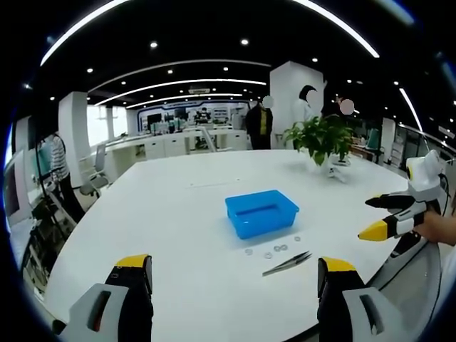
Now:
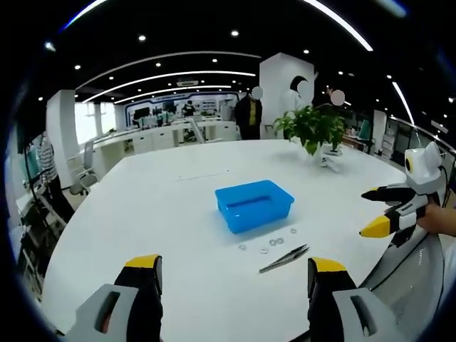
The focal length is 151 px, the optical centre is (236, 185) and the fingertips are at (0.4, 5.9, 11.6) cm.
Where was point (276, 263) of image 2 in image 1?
[278, 268]
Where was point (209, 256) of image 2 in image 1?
[216, 260]
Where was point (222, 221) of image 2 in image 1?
[231, 227]
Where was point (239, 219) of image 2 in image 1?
[247, 226]
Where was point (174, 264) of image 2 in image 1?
[180, 267]
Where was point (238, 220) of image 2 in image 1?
[246, 227]
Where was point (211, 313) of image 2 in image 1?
[215, 312]
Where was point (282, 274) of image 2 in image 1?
[285, 278]
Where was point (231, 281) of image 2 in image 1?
[236, 283]
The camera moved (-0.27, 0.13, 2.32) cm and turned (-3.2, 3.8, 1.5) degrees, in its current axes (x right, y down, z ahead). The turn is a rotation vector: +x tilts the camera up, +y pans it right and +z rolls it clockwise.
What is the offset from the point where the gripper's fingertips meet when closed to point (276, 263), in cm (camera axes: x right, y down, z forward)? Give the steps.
In image 1: (278, 268)
Lens distortion: too large to triangulate
Depth by eye ≈ 24.9 cm
Right of the camera ≈ 7.6 cm
Down from the camera ≈ 14.8 cm
From the fingertips = (right, down, depth) - fingertips = (7.6, 14.8, 24.9) - (0.4, 5.9, 11.6) = (7.2, 8.9, 13.3) cm
Between the fingers? no
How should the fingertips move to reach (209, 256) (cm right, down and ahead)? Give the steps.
In image 1: (216, 260)
Lens distortion: small
Without the rotation = (216, 260) rotated by (3.2, -3.8, -1.5) degrees = (208, 251)
Shift in y = 251 - 256 = -5 px, too small to triangulate
Depth by eye ≈ 26.7 cm
Right of the camera ≈ -5.3 cm
Down from the camera ≈ 14.0 cm
From the fingertips = (right, down, depth) - fingertips = (-5.3, 14.0, 26.7) - (0.4, 5.9, 11.6) = (-5.7, 8.1, 15.1) cm
Between the fingers? no
